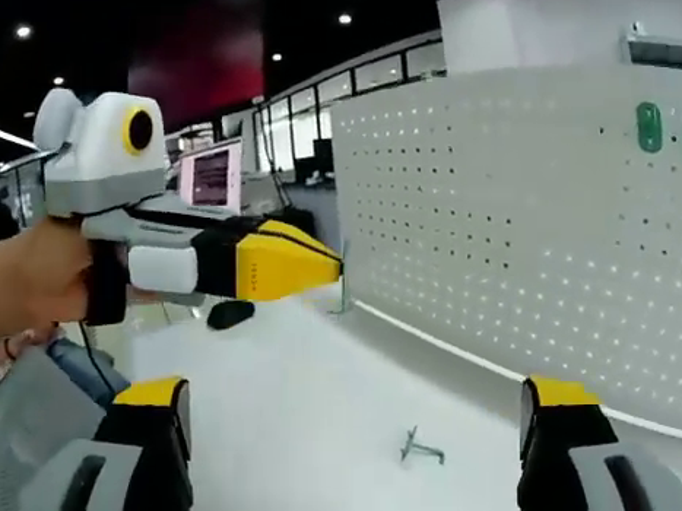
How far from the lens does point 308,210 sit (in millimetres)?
2696

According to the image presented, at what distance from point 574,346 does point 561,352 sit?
0.02m

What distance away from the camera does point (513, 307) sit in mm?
321

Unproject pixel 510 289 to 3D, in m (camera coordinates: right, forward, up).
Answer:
(0.196, 0.320, -0.042)

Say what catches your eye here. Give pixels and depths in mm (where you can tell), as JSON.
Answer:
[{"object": "small metal hook", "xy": [427, 450], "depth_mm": 264}, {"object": "pegboard", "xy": [570, 244], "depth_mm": 247}, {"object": "thin green plate", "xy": [342, 281]}, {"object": "table", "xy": [307, 434], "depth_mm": 306}]

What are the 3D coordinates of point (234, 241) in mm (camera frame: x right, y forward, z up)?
(-46, 129, 6)

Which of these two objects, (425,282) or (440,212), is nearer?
(440,212)

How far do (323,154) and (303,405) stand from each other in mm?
2819

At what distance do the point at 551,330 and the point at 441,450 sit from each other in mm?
179

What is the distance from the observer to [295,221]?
266.8 centimetres

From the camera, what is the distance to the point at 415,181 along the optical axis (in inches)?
15.53

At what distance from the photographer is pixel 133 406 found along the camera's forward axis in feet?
0.25

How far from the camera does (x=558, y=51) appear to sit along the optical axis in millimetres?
1613

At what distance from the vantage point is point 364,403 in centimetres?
34.7

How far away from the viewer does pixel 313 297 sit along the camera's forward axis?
64.0cm

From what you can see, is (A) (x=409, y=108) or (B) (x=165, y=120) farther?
(B) (x=165, y=120)

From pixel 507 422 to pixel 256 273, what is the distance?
322 mm
